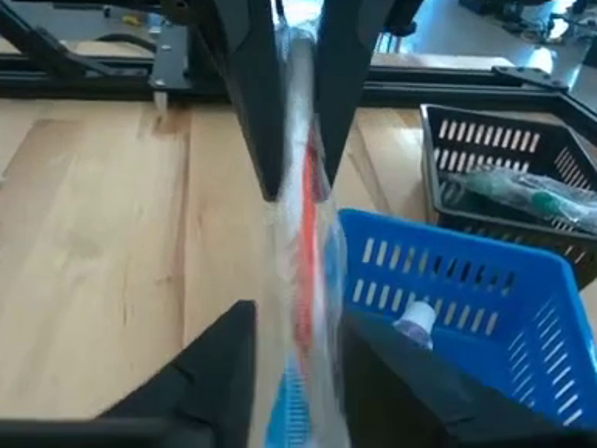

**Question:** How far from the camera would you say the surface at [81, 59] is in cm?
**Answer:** 46.4 cm

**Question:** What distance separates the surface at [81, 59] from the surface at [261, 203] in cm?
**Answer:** 25.1 cm

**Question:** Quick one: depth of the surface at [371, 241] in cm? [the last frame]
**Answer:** 26.7 cm

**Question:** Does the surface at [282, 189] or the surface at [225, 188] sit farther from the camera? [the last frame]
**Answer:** the surface at [225, 188]

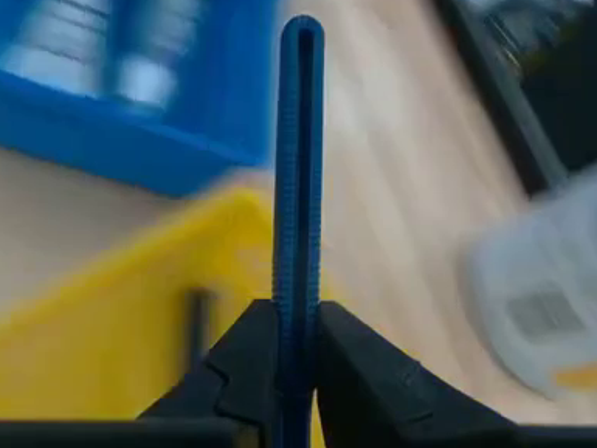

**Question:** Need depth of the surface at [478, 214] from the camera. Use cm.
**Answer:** 33.8 cm

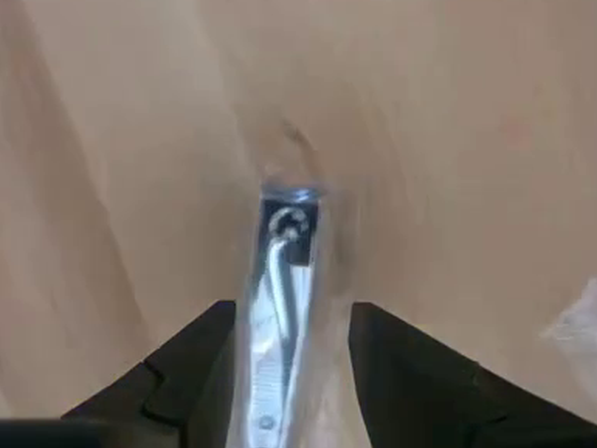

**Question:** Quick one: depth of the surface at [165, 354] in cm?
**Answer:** 7.4 cm

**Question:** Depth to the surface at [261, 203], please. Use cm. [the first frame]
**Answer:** 36.1 cm

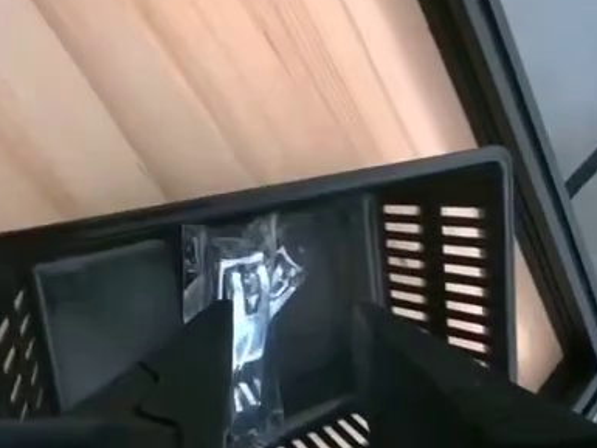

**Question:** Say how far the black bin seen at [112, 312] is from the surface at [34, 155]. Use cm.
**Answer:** 5.2 cm

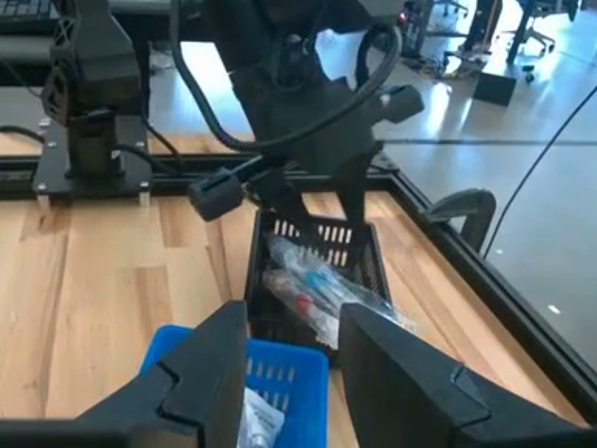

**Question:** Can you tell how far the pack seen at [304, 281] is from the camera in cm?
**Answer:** 39.7 cm

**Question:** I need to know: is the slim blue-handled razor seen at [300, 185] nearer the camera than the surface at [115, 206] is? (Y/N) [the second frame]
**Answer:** Y

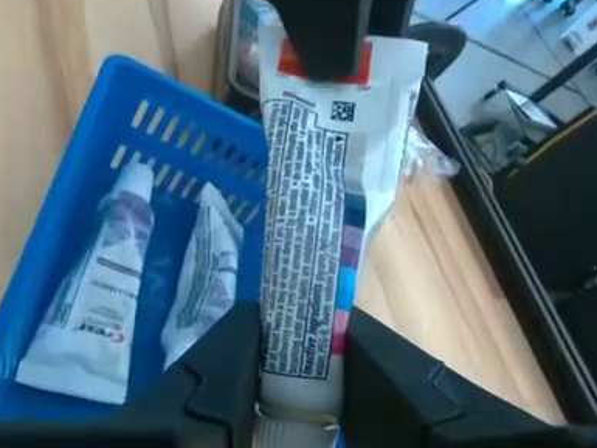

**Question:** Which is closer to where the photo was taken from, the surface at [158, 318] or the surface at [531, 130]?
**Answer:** the surface at [158, 318]

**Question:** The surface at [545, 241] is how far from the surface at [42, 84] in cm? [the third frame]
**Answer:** 13.1 cm

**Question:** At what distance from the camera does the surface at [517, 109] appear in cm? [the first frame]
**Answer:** 56.3 cm

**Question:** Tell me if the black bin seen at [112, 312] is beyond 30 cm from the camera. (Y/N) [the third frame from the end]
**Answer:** N

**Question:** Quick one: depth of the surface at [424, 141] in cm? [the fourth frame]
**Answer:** 22.1 cm

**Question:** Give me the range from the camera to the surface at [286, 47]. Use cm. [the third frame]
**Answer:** 12.1 cm

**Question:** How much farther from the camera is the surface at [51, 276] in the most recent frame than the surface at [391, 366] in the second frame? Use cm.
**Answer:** 10.0 cm

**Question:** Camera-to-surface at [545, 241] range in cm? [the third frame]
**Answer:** 12.9 cm

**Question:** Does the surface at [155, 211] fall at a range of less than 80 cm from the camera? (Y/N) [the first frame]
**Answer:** Y

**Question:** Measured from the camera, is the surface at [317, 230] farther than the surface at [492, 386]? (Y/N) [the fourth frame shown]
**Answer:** Y

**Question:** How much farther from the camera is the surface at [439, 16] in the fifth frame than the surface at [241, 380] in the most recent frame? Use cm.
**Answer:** 488.6 cm

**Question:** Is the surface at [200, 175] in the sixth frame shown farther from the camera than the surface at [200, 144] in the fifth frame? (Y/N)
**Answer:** N

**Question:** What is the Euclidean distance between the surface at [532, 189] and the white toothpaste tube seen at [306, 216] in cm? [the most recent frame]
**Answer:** 254.7 cm

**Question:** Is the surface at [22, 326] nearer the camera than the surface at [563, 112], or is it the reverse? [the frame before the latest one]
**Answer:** the surface at [22, 326]

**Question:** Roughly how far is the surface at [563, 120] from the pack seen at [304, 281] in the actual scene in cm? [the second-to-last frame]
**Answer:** 405.8 cm

